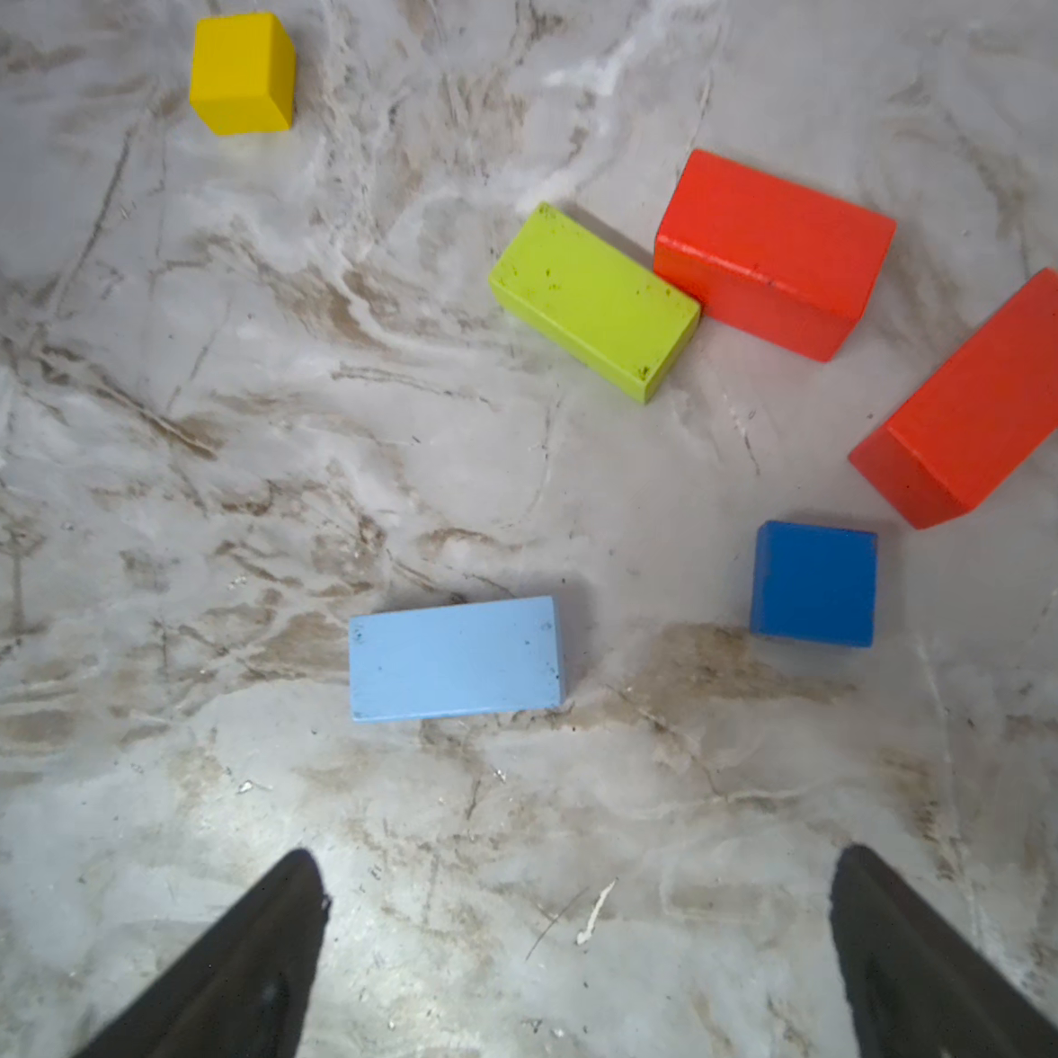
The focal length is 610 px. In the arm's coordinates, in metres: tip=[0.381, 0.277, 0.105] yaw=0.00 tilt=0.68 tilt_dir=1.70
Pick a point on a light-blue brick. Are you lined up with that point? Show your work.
Light-blue brick: at (456, 659)
Going straight down, the gripper lands at: (603, 781)
Error right in the picture ≈ -0.040 m
Error up in the picture ≈ 0.032 m
Picture right, in the arm's axes = (cos(yaw), sin(yaw)) = (cos(0.00), sin(0.00)) = (1.000, 0.000)
Picture up, in the arm's axes = (-sin(yaw), cos(yaw)) = (0.000, 1.000)
Move = error right × picture right + error up × picture up = -0.040 × (1.000, 0.000) + 0.032 × (0.000, 1.000) = (-0.040, 0.032) m
New position = tip + move = (0.381, 0.277) + (-0.040, 0.032) = (0.341, 0.309) m
Length of the move = √((-0.040)² + 0.032²) = 0.051 m
Lined up (within 0.02 m)? 0.051 ≥ 0.02, so no
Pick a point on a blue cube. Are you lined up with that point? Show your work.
Blue cube: at (813, 582)
Going straight down, the gripper lands at: (603, 781)
Error right in the picture ≈ 0.059 m
Error up in the picture ≈ 0.051 m
Picture right, in the arm's axes = (cos(yaw), sin(yaw)) = (cos(0.00), sin(0.00)) = (1.000, 0.000)
Picture up, in the arm's axes = (-sin(yaw), cos(yaw)) = (0.000, 1.000)
Move = error right × picture right + error up × picture up = 0.059 × (1.000, 0.000) + 0.051 × (0.000, 1.000) = (0.059, 0.051) m
New position = tip + move = (0.381, 0.277) + (0.059, 0.051) = (0.440, 0.328) m
Length of the move = √(0.059² + 0.051²) = 0.078 m
Lined up (within 0.02 m)? 0.078 ≥ 0.02, so no
